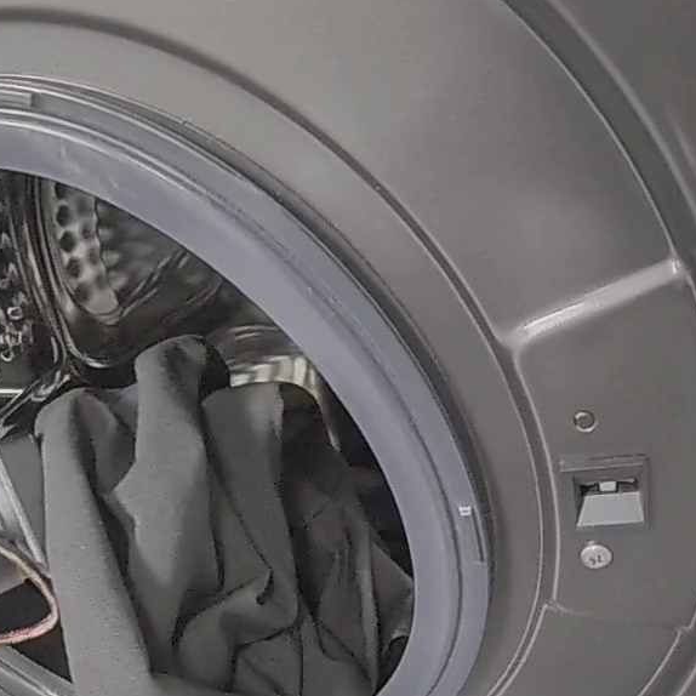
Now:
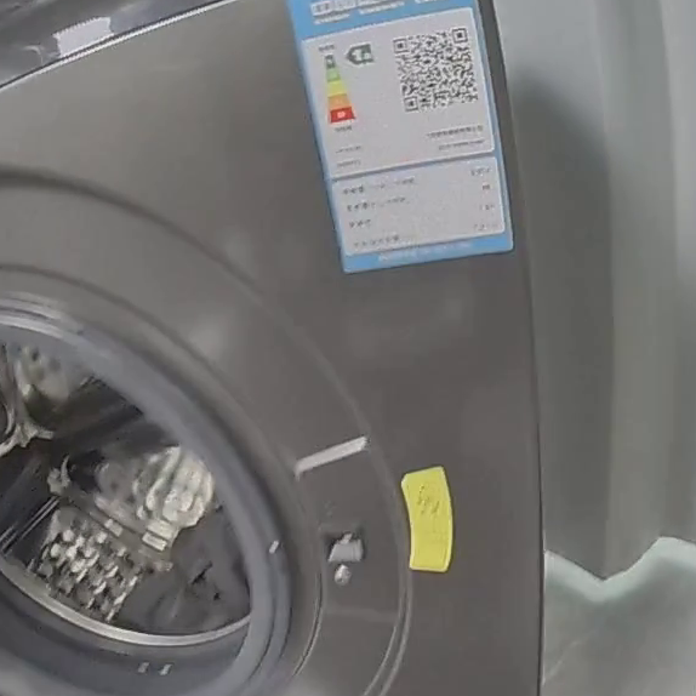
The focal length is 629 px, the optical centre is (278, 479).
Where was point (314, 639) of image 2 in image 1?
[522, 658]
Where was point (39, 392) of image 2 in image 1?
[86, 312]
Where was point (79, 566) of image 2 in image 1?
hidden
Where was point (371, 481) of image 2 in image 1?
[692, 354]
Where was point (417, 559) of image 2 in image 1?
out of view
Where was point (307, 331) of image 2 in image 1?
out of view
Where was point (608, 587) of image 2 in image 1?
out of view
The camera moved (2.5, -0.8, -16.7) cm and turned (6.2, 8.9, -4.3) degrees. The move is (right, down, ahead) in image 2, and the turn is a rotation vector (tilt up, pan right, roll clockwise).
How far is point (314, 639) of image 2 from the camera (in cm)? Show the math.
Match in image 1: (522, 658)
Lens distortion: too large to triangulate
Depth ≈ 36.6 cm
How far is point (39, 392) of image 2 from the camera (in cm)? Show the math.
Match in image 1: (86, 312)
Lens distortion: too large to triangulate
Depth ≈ 71.2 cm
